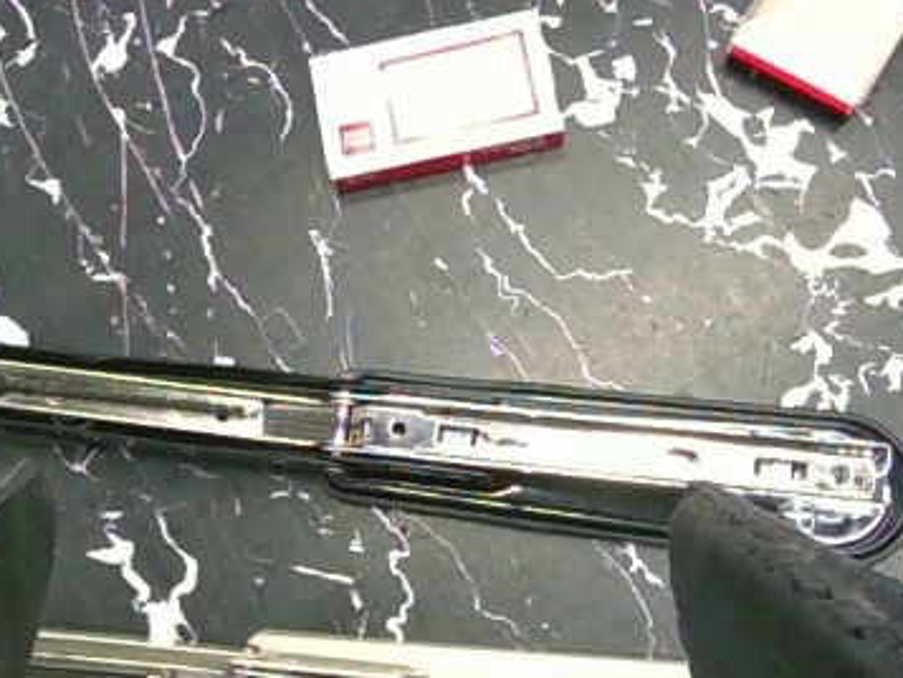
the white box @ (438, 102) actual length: 6.8 cm.
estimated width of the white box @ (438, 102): 4.2 cm.
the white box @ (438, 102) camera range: 31.6 cm.
